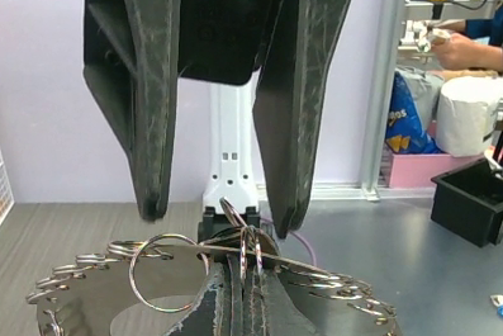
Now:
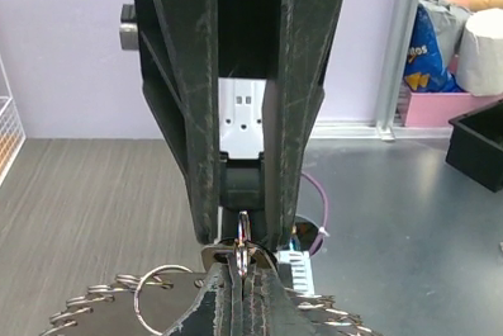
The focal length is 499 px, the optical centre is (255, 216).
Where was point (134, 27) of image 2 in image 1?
moved
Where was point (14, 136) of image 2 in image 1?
[2, 200]
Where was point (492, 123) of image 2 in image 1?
[473, 181]
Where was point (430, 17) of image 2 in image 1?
[407, 83]
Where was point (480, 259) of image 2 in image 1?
[472, 312]
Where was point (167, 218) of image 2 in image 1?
hidden
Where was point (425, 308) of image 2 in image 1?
out of view
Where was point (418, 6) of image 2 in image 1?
[395, 74]
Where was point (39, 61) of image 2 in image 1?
[32, 127]
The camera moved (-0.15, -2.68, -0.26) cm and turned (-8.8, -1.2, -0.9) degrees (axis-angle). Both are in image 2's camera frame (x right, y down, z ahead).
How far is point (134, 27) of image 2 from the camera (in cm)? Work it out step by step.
Same point in image 1: it moved, so can't triangulate
Estimated depth ≈ 18.1 cm
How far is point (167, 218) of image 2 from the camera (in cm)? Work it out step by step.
Same point in image 1: hidden, so can't triangulate
Estimated depth ≈ 71.7 cm
